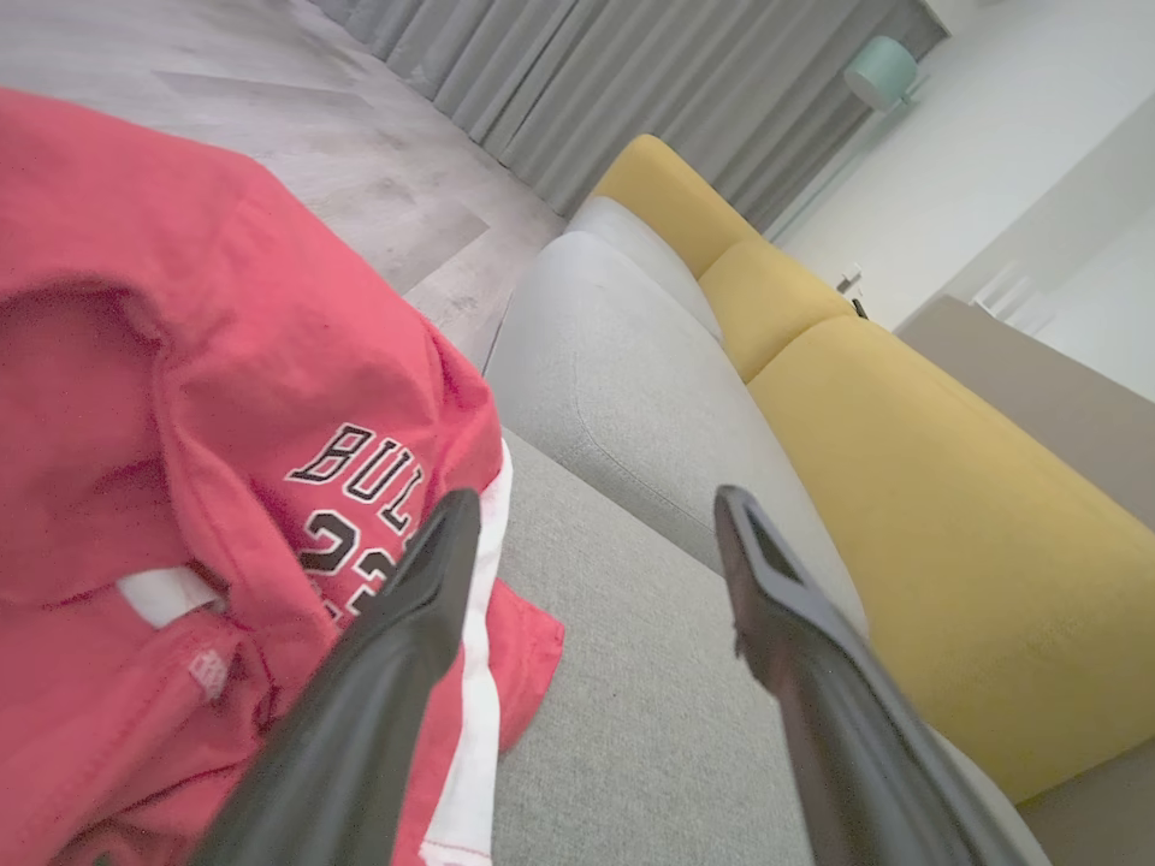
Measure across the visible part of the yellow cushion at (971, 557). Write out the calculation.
Actual span ≈ 110.5 cm
Opposite edges: (773, 359), (1150, 736)
Span in the image = sqrt((1150 - 773)^2 + (736 - 359)^2) = 533 px
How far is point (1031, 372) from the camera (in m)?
1.317
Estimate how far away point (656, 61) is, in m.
3.050
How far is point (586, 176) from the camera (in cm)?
333.3
